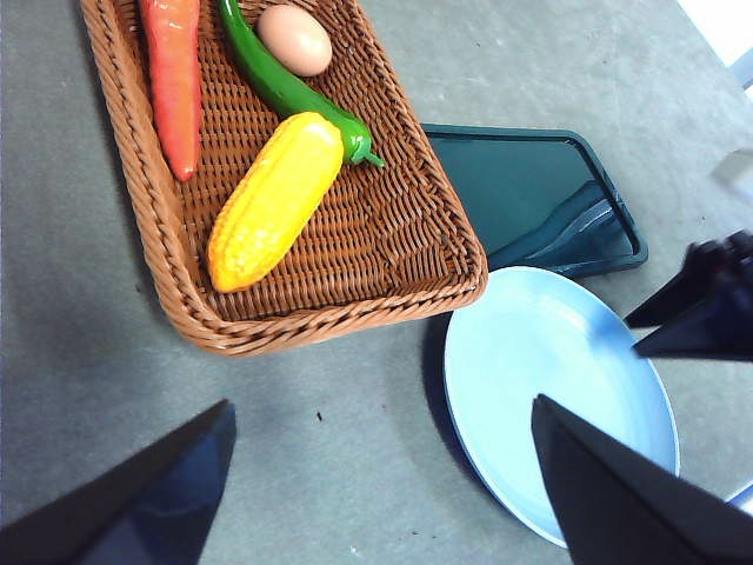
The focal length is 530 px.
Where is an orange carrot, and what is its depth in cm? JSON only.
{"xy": [174, 71], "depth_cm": 32.8}
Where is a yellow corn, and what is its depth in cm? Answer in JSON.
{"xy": [273, 200], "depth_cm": 30.1}
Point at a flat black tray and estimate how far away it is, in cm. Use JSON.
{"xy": [518, 190], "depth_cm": 49.9}
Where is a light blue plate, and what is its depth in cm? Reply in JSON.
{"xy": [553, 377], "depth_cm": 41.1}
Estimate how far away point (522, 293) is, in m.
0.423
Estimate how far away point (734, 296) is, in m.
0.337
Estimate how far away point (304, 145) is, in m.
0.323
